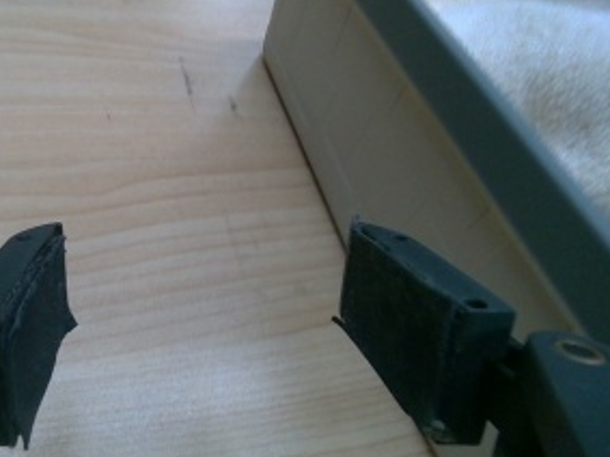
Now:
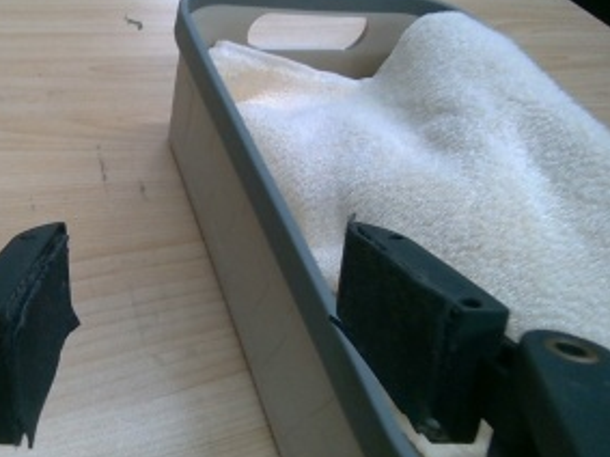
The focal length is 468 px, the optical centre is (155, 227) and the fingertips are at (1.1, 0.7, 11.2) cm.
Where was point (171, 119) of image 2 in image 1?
[266, 36]
